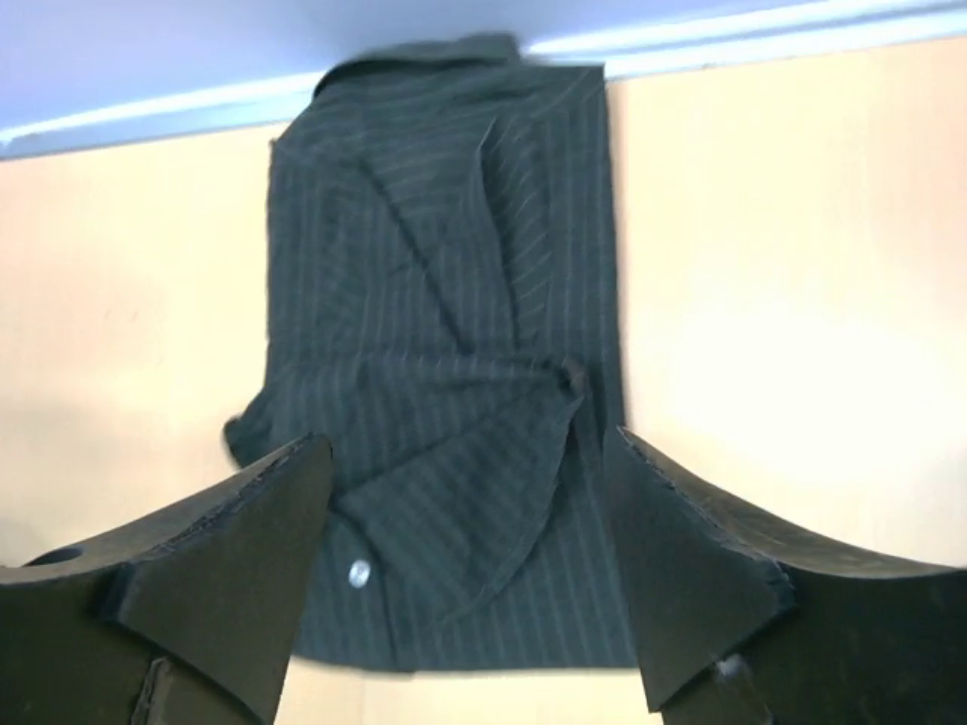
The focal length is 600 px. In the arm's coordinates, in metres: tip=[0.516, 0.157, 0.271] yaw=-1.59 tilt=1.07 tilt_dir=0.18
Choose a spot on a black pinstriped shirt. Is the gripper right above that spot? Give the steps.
Black pinstriped shirt: pixel (444, 305)
Spot straight below the gripper: (609, 455)
Gap right in the picture ≈ -0.104 m
Gap up in the picture ≈ 0.101 m
Picture right, in the arm's axes = (cos(yaw), sin(yaw)) = (cos(-1.59), sin(-1.59)) = (-0.019, -1.000)
Picture up, in the arm's axes = (-sin(yaw), cos(yaw)) = (1.000, -0.019)
Move = gap right × picture right + gap up × picture up = -0.104 × (-0.019, -1.000) + 0.101 × (1.000, -0.019) = (0.103, 0.102) m
Goal = tip + move = (0.516, 0.157) + (0.103, 0.102) = (0.619, 0.259) m
Length of the move = √(0.103² + 0.102²) = 0.145 m
Lined up (within 0.02 m)? 0.145 ≥ 0.02, so no
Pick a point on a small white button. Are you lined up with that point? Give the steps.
Small white button: pixel (360, 570)
Spot straight below the gripper: (609, 455)
Gap right in the picture ≈ -0.136 m
Gap up in the picture ≈ -0.065 m
Picture right, in the arm's axes = (cos(yaw), sin(yaw)) = (cos(-1.59), sin(-1.59)) = (-0.019, -1.000)
Picture up, in the arm's axes = (-sin(yaw), cos(yaw)) = (1.000, -0.019)
Move = gap right × picture right + gap up × picture up = -0.136 × (-0.019, -1.000) + (-0.065) × (1.000, -0.019) = (-0.062, 0.137) m
Goal = tip + move = (0.516, 0.157) + (-0.062, 0.137) = (0.454, 0.294) m
Length of the move = √((-0.062)² + 0.137²) = 0.150 m
Lined up (within 0.02 m)? 0.150 ≥ 0.02, so no
